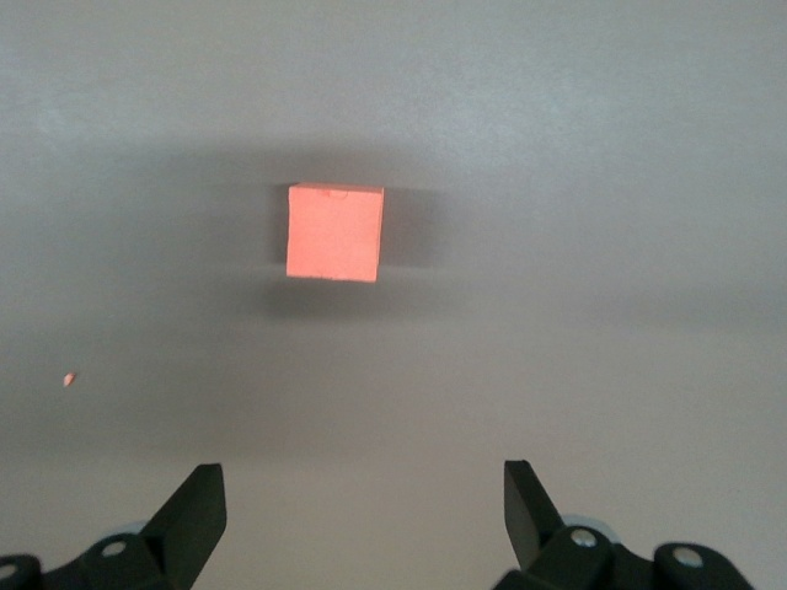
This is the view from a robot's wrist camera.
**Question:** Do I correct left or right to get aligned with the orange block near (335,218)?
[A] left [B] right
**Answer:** A

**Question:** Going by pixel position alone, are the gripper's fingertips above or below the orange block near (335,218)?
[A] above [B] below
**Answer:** B

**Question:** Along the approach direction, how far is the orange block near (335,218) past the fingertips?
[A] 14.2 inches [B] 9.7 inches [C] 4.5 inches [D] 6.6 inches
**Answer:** D

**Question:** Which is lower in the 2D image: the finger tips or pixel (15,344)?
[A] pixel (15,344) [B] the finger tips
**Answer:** B

